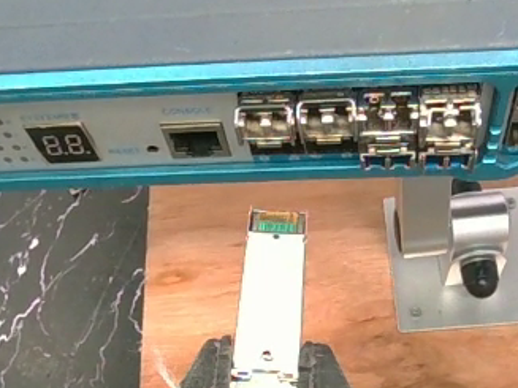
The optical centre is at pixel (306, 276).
- Output the position of the port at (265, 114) relative to the camera: x, y, z in m, axes x right, y down, z forward.
= (-0.010, -0.038, 0.161)
